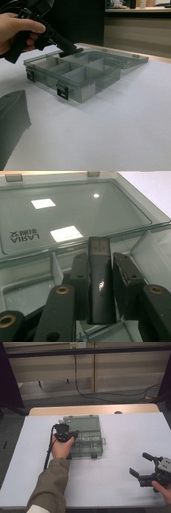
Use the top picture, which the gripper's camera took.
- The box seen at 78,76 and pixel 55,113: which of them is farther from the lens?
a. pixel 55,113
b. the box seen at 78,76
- b.
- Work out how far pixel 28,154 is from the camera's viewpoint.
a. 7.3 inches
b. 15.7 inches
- a.
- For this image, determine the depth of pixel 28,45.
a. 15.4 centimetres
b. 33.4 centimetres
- b.
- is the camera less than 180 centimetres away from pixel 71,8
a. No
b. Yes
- b.
